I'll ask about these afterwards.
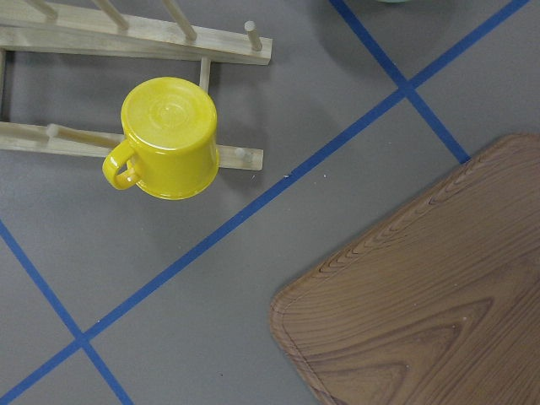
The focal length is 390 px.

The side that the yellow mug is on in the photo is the left.
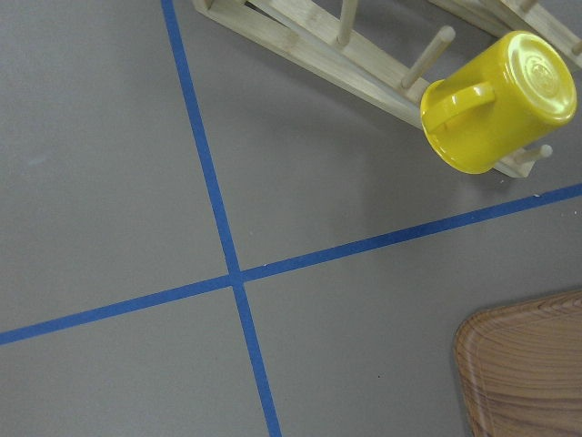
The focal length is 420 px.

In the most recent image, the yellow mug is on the right.
